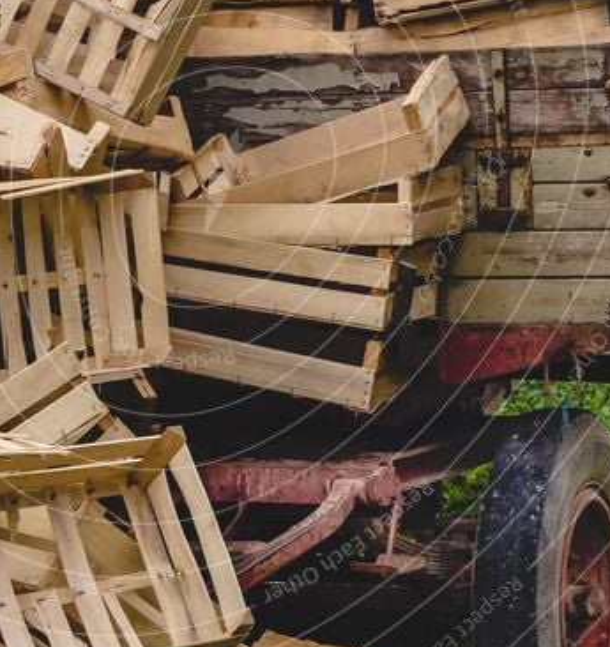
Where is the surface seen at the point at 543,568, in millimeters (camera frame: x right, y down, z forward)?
(738, 757, 5608)

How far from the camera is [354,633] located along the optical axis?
20.2 ft

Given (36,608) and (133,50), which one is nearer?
(36,608)

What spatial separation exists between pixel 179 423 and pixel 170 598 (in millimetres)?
1362

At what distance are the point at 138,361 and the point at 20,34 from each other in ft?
4.17

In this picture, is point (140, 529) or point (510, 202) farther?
point (510, 202)

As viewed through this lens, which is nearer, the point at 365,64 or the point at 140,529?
the point at 140,529

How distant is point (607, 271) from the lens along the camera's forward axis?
18.9 ft

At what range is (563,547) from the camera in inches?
227

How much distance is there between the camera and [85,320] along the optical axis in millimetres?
5556

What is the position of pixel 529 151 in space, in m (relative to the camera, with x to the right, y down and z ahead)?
(0.73, -0.56, 5.82)

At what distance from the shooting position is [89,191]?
18.1 ft

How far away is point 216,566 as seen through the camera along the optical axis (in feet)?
16.0

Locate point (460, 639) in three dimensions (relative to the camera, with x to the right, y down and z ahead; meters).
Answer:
(0.53, 1.07, 6.15)

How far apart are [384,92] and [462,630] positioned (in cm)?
186

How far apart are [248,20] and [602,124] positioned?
1.46 m

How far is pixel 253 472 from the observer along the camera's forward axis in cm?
567

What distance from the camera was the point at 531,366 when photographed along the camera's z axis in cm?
589

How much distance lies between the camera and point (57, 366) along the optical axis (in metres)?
5.00

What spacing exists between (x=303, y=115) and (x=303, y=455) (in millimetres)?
1194

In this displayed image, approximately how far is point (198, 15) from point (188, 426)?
1385 millimetres
